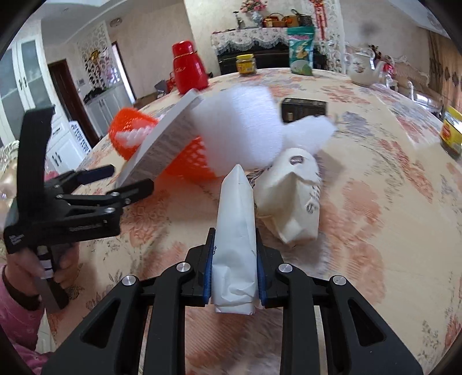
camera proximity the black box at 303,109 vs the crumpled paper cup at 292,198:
crumpled paper cup
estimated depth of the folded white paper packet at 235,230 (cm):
9.4
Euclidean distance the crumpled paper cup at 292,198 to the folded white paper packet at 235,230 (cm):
4.7
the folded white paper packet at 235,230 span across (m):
0.022
